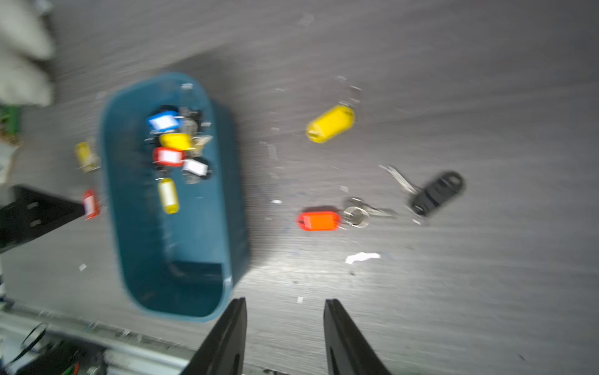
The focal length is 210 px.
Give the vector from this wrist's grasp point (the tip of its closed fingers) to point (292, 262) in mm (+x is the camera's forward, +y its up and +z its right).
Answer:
(165, -35, 1)

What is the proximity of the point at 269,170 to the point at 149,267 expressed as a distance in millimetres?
203

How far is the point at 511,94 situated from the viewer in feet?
0.581

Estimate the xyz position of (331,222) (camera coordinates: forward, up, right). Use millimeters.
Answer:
(232, -35, 44)

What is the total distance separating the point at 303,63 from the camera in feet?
0.765

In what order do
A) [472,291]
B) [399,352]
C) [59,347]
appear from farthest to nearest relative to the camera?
[59,347] > [399,352] > [472,291]

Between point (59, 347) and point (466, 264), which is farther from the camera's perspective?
point (59, 347)

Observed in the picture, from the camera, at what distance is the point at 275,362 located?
0.284 meters

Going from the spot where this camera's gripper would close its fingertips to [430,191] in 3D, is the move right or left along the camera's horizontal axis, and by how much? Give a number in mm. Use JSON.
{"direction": "right", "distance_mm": 133}

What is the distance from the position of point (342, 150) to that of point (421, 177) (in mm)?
81

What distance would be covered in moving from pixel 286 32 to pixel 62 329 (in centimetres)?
67.4

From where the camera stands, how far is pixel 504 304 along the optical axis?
0.630ft

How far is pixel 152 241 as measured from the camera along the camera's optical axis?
0.291 metres

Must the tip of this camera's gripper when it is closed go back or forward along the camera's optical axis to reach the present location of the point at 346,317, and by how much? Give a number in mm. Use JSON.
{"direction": "back", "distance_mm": 22}

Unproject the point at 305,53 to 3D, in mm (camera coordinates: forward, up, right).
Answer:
(231, 139, 15)

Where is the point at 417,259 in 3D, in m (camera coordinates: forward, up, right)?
(0.213, -0.067, 0.128)

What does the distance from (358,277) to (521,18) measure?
257 mm

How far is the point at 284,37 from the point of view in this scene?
237 millimetres

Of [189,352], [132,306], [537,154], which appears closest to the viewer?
[537,154]

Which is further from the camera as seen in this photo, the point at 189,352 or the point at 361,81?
the point at 189,352

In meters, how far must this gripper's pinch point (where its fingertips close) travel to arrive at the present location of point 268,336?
0.234

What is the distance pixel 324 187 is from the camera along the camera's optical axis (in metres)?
0.238

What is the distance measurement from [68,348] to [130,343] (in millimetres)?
162

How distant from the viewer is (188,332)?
332 mm

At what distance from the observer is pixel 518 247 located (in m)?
0.185

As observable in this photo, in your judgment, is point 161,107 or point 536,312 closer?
point 536,312

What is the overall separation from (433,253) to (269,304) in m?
0.201
